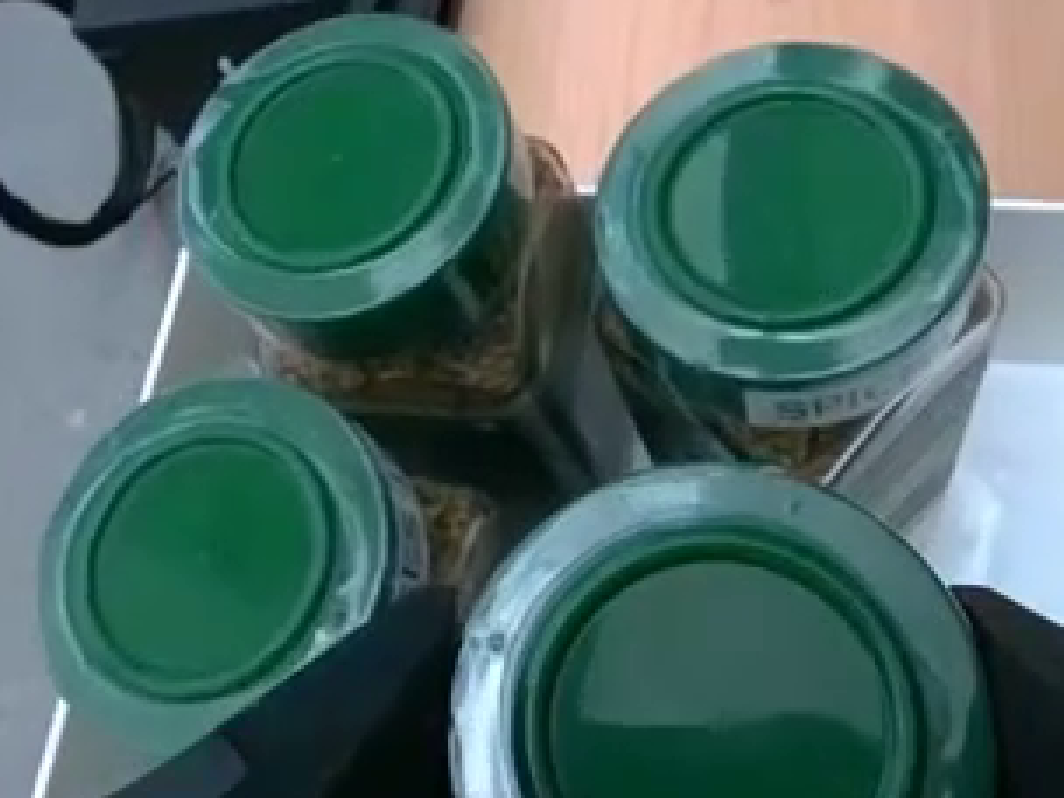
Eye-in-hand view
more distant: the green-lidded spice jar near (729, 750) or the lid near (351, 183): The lid
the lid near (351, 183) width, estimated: 42 millimetres
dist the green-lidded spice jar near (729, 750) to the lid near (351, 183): 85 millimetres
